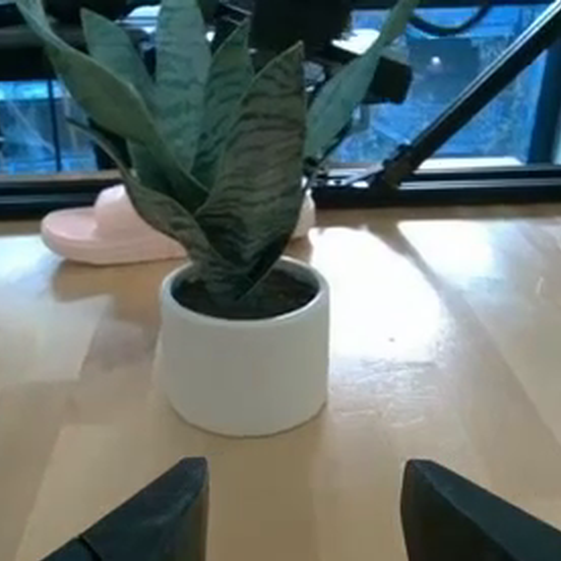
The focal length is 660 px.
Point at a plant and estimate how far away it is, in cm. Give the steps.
Location: (206, 139)
Opposite edges: (218, 47), (218, 303)
Span in the image = 303 - 47 = 256 px
True span ≈ 13.4 cm
Depth = focal length * true span / span in the image = 660 * 13.4 / 256 = 34.5 cm
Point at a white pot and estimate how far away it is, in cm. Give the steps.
Location: (240, 366)
Opposite edges: (159, 347), (328, 347)
Span in the image = 328 - 159 = 169 px
True span ≈ 9.8 cm
Depth = focal length * true span / span in the image = 660 * 9.8 / 169 = 38.3 cm
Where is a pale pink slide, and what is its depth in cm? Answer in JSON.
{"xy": [96, 234], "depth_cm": 57.7}
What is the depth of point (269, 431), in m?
0.38
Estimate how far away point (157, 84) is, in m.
0.35
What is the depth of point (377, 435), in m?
0.38
